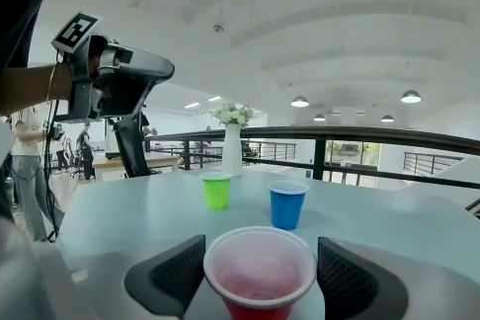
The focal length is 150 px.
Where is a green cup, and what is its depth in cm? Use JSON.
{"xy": [215, 190], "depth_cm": 31.5}
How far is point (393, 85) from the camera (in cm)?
359.0
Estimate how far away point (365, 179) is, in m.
6.09
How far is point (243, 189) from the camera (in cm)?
51.7
